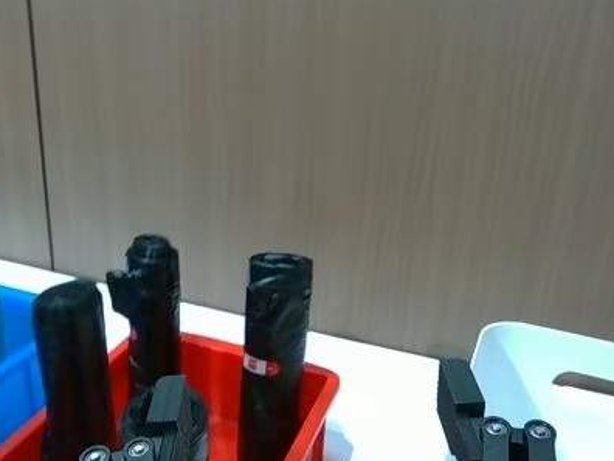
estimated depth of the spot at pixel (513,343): 46.5 centimeters
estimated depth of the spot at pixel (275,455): 45.1 centimeters
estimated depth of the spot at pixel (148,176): 66.3 centimeters
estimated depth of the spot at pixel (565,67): 49.9 centimeters
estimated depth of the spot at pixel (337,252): 62.4 centimeters
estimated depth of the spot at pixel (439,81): 53.4 centimeters
